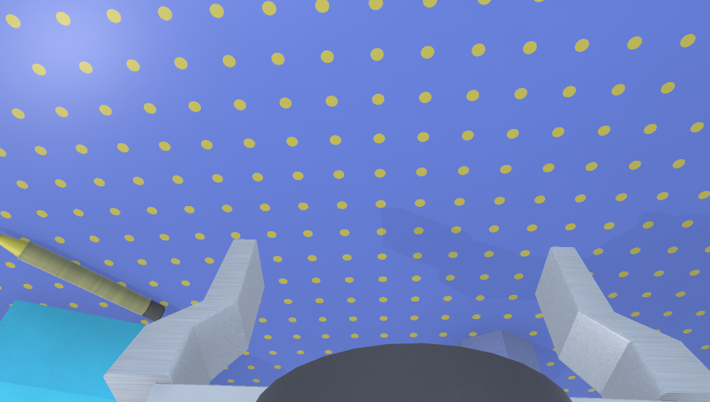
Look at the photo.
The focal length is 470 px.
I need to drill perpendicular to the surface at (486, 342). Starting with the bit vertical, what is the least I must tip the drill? 90°
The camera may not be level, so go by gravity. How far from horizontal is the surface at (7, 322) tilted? 90°
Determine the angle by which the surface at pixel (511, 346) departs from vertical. 0°
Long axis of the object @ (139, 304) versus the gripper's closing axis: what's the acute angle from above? 45°
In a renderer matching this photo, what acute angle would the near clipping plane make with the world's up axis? 49°
